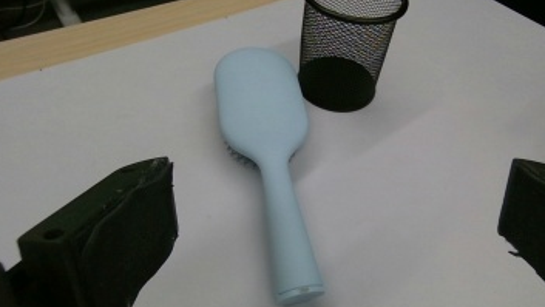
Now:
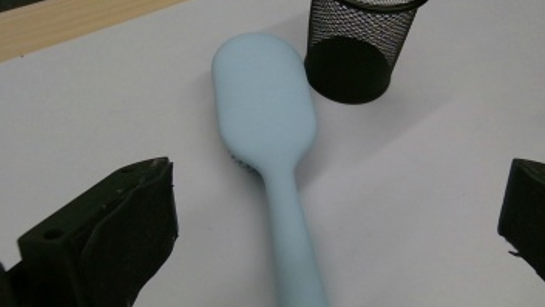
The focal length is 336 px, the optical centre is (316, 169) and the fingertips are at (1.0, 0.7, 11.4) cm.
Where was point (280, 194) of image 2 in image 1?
[275, 184]
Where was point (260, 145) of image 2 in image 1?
[257, 140]
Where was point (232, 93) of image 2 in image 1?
[232, 95]
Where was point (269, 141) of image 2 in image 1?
[265, 136]
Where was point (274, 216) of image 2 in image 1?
[269, 200]
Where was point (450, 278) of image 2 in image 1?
[438, 265]
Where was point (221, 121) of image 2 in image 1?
[222, 119]
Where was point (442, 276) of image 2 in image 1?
[431, 263]
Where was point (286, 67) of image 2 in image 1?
[281, 74]
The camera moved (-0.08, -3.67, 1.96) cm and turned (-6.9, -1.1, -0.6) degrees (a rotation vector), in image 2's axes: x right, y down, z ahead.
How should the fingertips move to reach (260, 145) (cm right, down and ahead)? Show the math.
Same point in image 1: (257, 140)
Lens distortion: small
With the camera's turn undone = (257, 140) rotated by (6.9, 1.1, 0.6) degrees = (263, 98)
Disparity in y = 98 - 145 = -47 px
Pixels from centre = 98 - 169 = -71 px
Depth = (focal length * move down - pixels from centre * move ahead) / disparity = (336 * (-3.67) - (-71) * 1.96) / (-47) = (-1233.12 - (-139.16)) / (-47) = -1093.96 / (-47) = 23.3 cm
Right of the camera = (x - centre x) * depth / focal length = (260 - 316) * 23.3 / 336 = -3.9 cm
Down from the camera = (y - centre y) * depth / focal length = (145 - 169) * 23.3 / 336 = -1.7 cm
Offset = (right, down, depth) - fingertips = (-3.9, -1.7, 23.3) - (1.0, 0.7, 11.4) = (-4.9, -2.4, 11.9) cm
Between the fingers? no
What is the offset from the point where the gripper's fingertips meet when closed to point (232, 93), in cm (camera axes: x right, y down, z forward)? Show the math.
Same point in image 1: (232, 95)
Lens distortion: small
With the camera's turn undone = (232, 95) rotated by (6.9, 1.1, 0.6) degrees = (237, 51)
Disparity in y = 51 - 93 = -42 px
Pixels from centre = 51 - 169 = -118 px
Depth = (focal length * move down - pixels from centre * move ahead) / disparity = (336 * (-3.67) - (-118) * 1.96) / (-42) = (-1233.12 - (-231.28)) / (-42) = -1001.84 / (-42) = 23.9 cm
Right of the camera = (x - centre x) * depth / focal length = (232 - 316) * 23.9 / 336 = -6.0 cm
Down from the camera = (y - centre y) * depth / focal length = (93 - 169) * 23.9 / 336 = -5.4 cm
Offset = (right, down, depth) - fingertips = (-6.0, -5.4, 23.9) - (1.0, 0.7, 11.4) = (-7.0, -6.1, 12.5) cm
Between the fingers? no
